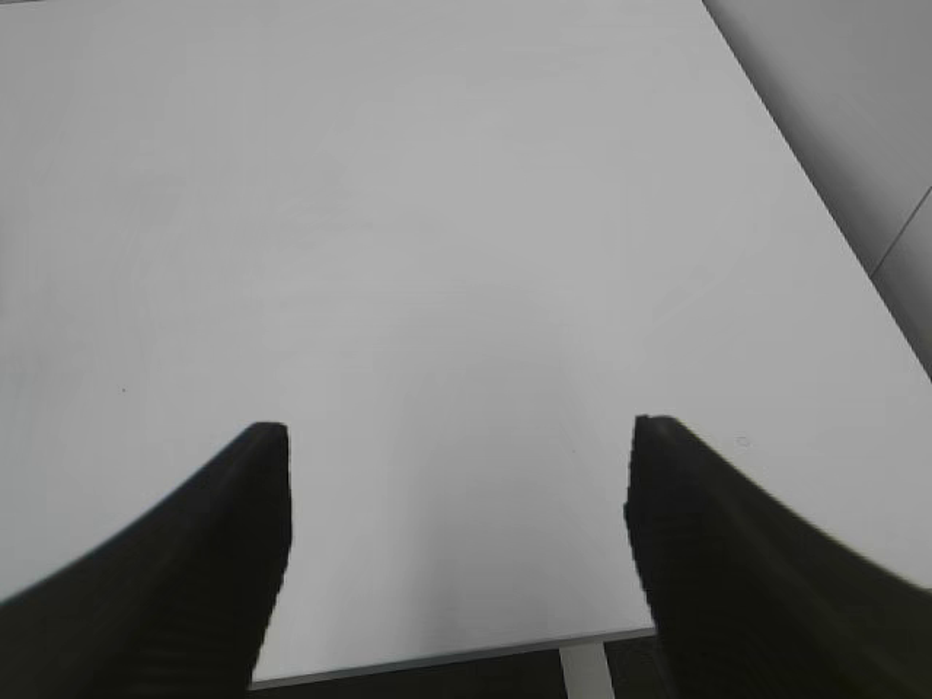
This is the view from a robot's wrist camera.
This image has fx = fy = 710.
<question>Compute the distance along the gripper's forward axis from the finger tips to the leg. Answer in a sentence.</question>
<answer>Depth-wise, along the approach, the leg lies in front of the fingers by 13.8 centimetres.</answer>
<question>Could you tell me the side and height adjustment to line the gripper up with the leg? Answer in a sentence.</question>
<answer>To aim the arm at the leg, jog it 6.0 centimetres right and 21.6 centimetres down.</answer>
